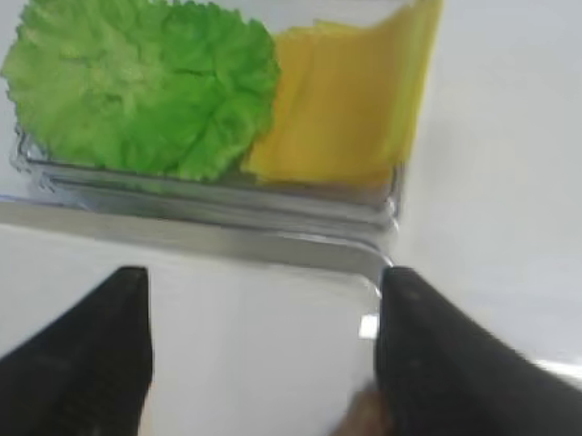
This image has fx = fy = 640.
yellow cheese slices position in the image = 347,97
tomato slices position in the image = Not found.
